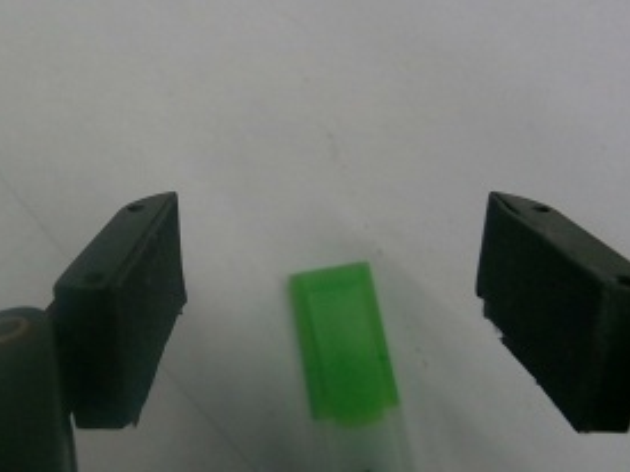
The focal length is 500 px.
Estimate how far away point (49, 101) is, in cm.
16.9
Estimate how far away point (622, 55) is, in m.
0.166
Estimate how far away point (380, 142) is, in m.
0.161
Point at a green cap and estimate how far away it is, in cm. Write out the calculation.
Pixel: (350, 377)
Edge pixels: (330, 267), (358, 424)
Size in the image = √((358 − 330)² + (424 − 267)²) = 159 px
Physical size ≈ 4.1 cm
Distance = focal length × physical size / size in the image = 500 × 4.1 / 159 = 12.9 cm
